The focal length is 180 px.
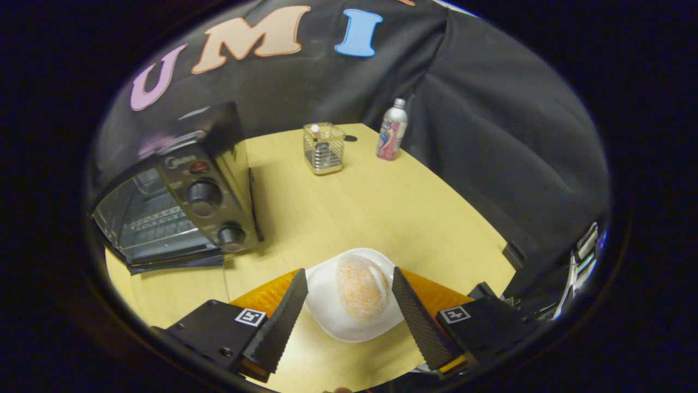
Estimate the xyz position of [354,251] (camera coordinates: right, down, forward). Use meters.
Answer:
(0.002, 0.078, 0.247)

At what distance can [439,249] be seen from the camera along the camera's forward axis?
0.932 feet

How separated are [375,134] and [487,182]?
518 mm

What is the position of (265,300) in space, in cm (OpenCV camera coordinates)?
(-5.4, 6.8, 8.5)

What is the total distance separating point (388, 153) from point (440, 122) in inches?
19.41

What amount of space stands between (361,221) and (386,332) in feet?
0.693

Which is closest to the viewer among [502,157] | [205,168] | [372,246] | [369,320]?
[205,168]

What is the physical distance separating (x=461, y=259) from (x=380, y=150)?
37.0 cm

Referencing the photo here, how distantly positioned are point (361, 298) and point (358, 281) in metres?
0.023

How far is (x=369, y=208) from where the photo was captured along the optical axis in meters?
0.337

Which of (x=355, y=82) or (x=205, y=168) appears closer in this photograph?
(x=205, y=168)

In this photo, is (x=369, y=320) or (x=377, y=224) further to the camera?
(x=377, y=224)

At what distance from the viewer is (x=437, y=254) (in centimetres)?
27.6

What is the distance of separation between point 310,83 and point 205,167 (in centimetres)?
59.9

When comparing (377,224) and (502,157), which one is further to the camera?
(502,157)

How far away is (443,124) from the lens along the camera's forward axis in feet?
2.270

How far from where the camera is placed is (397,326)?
0.580 feet

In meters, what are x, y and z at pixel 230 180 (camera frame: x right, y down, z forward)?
(-0.118, -0.025, 0.143)

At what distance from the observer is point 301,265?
0.231 metres

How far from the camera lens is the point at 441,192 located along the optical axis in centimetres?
41.6

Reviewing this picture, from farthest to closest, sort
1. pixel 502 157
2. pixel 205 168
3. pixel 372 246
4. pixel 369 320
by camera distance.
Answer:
pixel 502 157 → pixel 372 246 → pixel 369 320 → pixel 205 168

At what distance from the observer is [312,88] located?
1.664ft

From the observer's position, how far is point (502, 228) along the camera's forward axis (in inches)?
22.09
